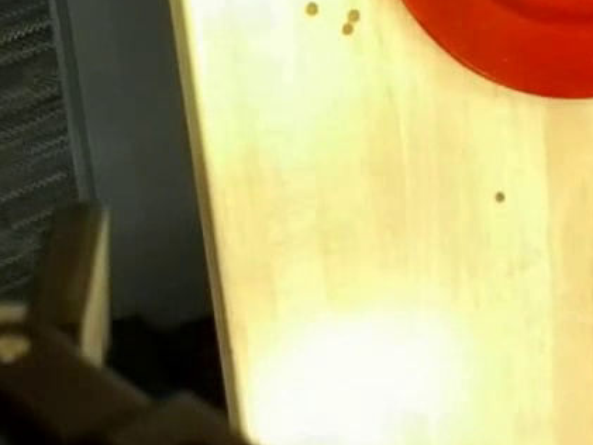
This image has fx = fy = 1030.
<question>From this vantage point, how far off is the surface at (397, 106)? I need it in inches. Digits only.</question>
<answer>20.8</answer>
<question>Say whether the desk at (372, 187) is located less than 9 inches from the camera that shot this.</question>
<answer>no</answer>
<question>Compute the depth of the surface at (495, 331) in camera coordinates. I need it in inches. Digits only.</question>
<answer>23.4</answer>
